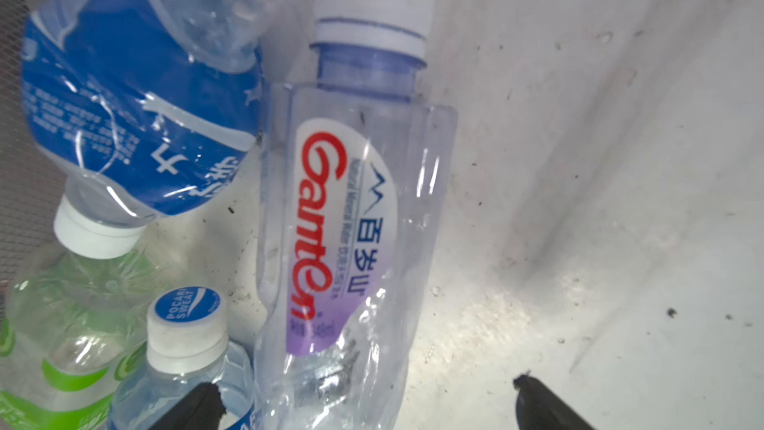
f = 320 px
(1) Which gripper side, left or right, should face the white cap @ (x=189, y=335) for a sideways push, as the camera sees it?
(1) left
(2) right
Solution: (1)
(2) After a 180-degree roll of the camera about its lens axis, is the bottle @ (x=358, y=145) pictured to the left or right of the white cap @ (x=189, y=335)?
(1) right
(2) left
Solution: (2)
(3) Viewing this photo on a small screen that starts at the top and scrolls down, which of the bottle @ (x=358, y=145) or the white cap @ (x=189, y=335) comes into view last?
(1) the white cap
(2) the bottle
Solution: (1)
